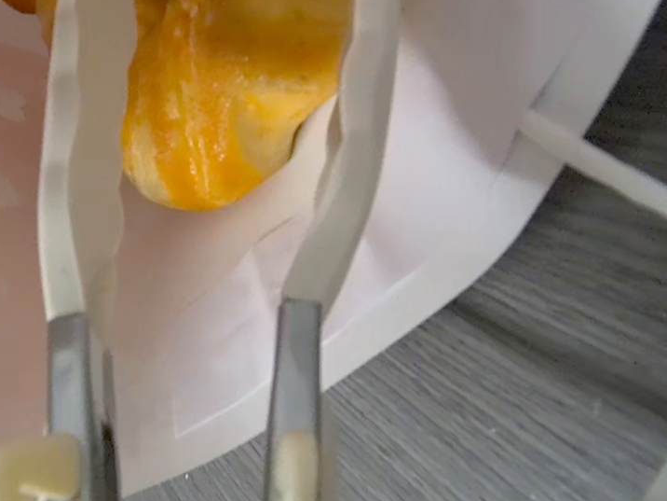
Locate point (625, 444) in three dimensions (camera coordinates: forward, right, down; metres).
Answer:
(0.130, 0.052, 0.035)

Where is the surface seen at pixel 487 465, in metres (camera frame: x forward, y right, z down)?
(0.151, 0.033, 0.046)

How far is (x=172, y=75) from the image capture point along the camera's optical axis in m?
0.172

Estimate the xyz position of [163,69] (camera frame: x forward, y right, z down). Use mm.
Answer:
(174, -49, -47)

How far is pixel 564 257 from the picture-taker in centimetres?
14.0

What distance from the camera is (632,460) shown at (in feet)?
0.422

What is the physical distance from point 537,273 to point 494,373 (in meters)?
0.023

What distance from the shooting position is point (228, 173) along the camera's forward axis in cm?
18.0

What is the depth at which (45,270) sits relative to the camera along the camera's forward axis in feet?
0.287

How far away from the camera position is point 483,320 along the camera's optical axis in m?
0.154

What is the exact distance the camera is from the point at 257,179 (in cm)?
18.5

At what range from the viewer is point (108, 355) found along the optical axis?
8.5cm

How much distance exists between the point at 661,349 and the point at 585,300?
0.015 metres

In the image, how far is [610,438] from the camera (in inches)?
5.19
